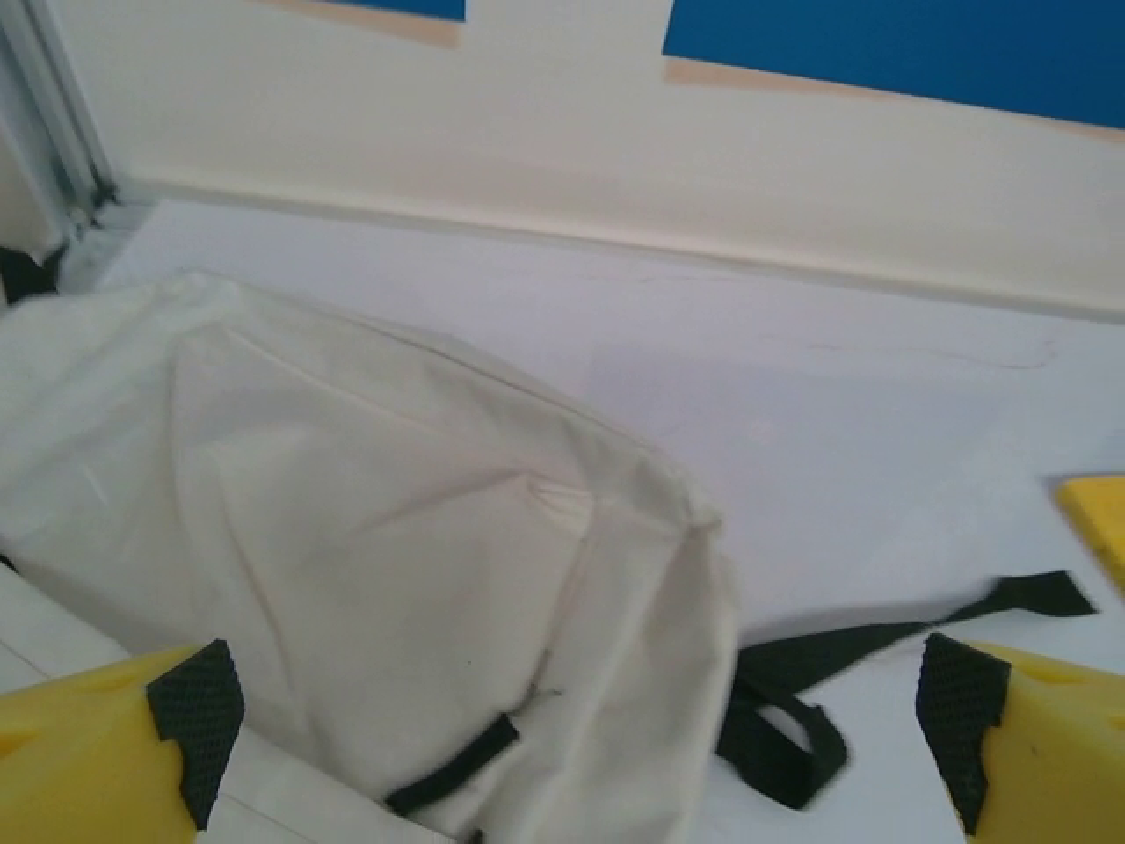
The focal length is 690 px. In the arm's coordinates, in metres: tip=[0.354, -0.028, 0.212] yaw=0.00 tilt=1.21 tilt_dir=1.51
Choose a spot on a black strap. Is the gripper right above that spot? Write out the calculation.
Black strap: at (435, 786)
Going straight down, the gripper lands: below the image
Offset right in the image ≈ -0.021 m
Offset up in the image ≈ 0.030 m
Image right, in the arm's axes = (cos(yaw), sin(yaw)) = (cos(0.00), sin(0.00)) = (1.000, 0.000)
Image up, in the arm's axes = (-sin(yaw), cos(yaw)) = (0.000, 1.000)
Move = offset right × image right + offset up × image up = -0.021 × (1.000, 0.000) + 0.030 × (0.000, 1.000) = (-0.021, 0.030) m
Goal = tip + move = (0.354, -0.028) + (-0.021, 0.030) = (0.333, 0.002) m
Distance to move = √((-0.021)² + 0.030²) = 0.037 m
Lined up (within 0.02 m)? 0.037 ≥ 0.02, so no
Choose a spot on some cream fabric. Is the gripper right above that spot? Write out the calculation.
Cream fabric: at (415, 540)
Going straight down, the gripper lands: below the image
Offset right in the image ≈ -0.041 m
Offset up in the image ≈ 0.124 m
Image right, in the arm's axes = (cos(yaw), sin(yaw)) = (cos(0.00), sin(0.00)) = (1.000, 0.000)
Image up, in the arm's axes = (-sin(yaw), cos(yaw)) = (0.000, 1.000)
Move = offset right × image right + offset up × image up = -0.041 × (1.000, 0.000) + 0.124 × (0.000, 1.000) = (-0.041, 0.124) m
Goal = tip + move = (0.354, -0.028) + (-0.041, 0.124) = (0.313, 0.096) m
Distance to move = √((-0.041)² + 0.124²) = 0.131 m
Lined up (within 0.02 m)? 0.131 ≥ 0.02, so no
